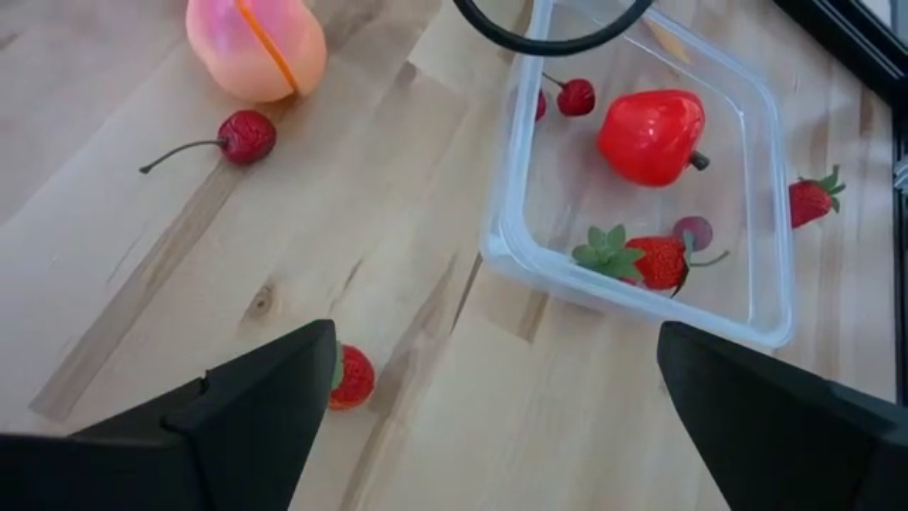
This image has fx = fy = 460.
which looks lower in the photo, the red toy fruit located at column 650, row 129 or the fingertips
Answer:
the fingertips
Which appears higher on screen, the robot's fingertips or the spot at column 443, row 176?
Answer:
the spot at column 443, row 176
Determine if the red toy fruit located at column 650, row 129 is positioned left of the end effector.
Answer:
no
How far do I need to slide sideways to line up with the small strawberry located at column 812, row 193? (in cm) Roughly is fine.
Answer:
right by 26 centimetres
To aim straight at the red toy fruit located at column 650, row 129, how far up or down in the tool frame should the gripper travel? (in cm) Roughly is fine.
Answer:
up by 4 centimetres
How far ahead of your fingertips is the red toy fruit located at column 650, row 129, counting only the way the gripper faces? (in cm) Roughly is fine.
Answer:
17 centimetres
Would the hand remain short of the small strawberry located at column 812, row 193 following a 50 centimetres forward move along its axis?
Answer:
no
